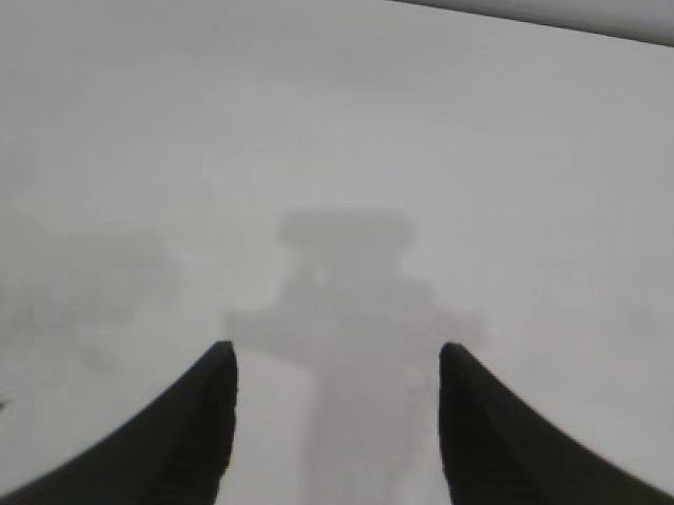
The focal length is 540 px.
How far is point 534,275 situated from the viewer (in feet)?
1.188

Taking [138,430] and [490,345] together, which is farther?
[490,345]

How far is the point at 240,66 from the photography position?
37.9 cm

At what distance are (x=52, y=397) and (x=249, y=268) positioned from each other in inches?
5.76

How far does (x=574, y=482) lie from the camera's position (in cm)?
7.1

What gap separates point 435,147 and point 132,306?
227 mm

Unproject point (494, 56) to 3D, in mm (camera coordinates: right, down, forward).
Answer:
(111, -134, 392)

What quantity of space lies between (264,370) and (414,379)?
0.098 m

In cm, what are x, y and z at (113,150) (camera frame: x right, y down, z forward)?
(-15.3, -6.1, 36.7)

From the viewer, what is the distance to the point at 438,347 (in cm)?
36.2

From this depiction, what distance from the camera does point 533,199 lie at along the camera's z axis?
0.368 meters

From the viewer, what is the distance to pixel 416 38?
0.393 metres

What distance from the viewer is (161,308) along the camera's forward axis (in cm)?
35.1

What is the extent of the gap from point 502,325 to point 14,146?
0.346 metres

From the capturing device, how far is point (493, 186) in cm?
36.8

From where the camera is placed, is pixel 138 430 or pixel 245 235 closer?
pixel 138 430

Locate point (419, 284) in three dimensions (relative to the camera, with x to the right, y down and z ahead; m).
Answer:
(0.053, 0.029, 0.359)

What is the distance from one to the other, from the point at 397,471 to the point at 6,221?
0.300 m

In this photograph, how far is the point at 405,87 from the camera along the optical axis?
0.384 meters

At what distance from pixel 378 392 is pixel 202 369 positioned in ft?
0.865
